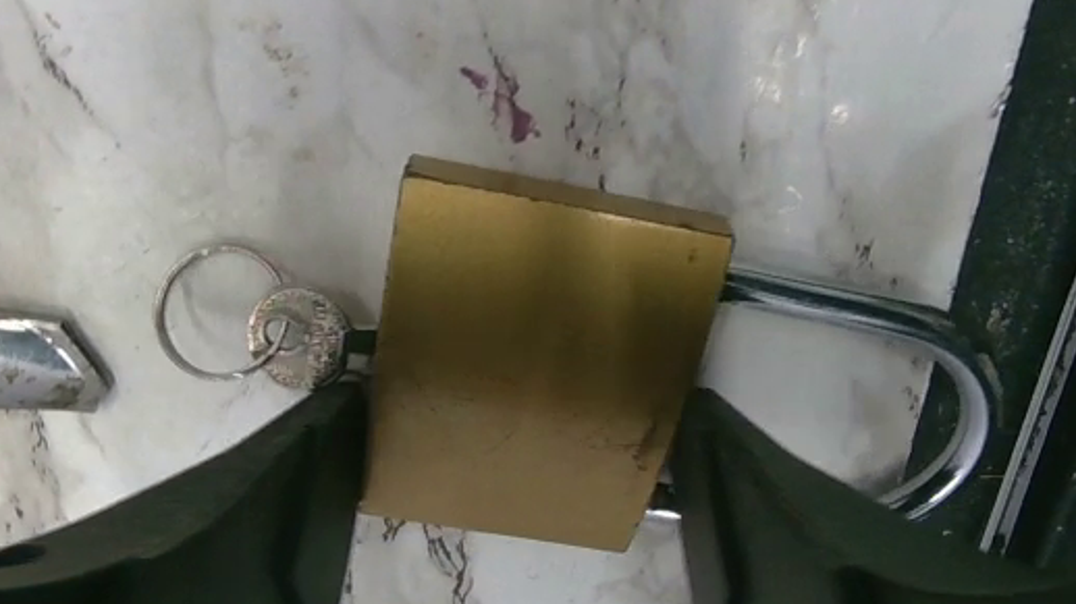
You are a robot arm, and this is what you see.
For a two-finger grasp, how wide is the brass padlock at x=551, y=306?
1: 52 mm
2: 27 mm
Answer: 1: 52 mm
Tell me how far into the scene the brass padlock at x=551, y=306 sits, measured from the camera.
1: 1087 mm
2: 534 mm
3: 262 mm
4: 129 mm
Answer: 4: 129 mm
